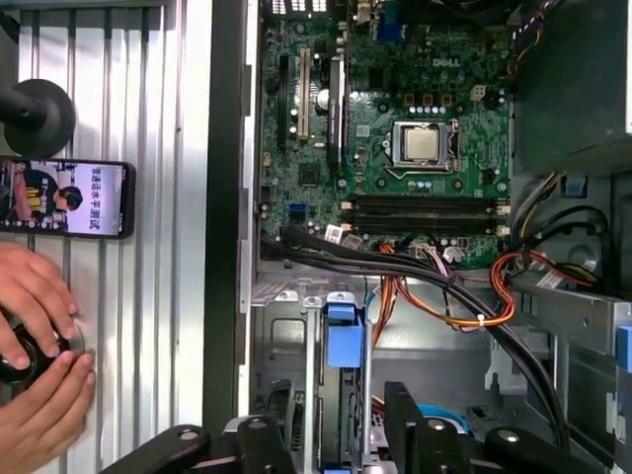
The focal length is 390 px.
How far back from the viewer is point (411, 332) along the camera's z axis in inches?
15.72

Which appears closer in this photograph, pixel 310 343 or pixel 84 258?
pixel 310 343

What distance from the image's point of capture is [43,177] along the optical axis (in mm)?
402

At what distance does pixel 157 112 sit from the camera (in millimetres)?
410

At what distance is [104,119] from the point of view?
0.41m

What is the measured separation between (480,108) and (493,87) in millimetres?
24

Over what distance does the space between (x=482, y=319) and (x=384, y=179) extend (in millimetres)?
160

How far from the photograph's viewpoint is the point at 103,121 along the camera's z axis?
41.2 cm

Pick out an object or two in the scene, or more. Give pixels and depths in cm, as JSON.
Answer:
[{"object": "disk", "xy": [344, 347], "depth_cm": 24.6}, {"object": "phone", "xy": [65, 197], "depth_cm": 40.0}]

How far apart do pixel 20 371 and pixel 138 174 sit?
21.6 cm

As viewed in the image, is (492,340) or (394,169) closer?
(492,340)

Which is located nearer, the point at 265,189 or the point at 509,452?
the point at 509,452

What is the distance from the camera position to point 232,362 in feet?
0.76

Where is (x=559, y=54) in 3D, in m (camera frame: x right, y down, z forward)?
(0.198, -0.153, 0.315)

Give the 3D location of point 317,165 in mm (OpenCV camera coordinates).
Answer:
(1, -75, 385)

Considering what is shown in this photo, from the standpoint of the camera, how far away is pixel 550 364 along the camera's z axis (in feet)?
1.03

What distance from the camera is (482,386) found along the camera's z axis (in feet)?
1.30

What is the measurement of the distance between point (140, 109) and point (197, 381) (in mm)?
294
